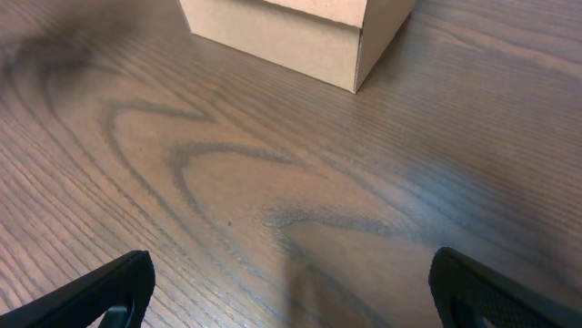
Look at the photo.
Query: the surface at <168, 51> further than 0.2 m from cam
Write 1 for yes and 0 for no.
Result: 1
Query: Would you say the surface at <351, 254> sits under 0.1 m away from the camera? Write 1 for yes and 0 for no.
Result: 0
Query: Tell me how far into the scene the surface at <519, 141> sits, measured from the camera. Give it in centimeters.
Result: 21.1 cm
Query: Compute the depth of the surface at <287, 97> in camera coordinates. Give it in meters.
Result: 0.255 m
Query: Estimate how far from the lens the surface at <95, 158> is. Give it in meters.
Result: 0.243 m
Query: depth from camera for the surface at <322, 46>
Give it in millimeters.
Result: 227 mm
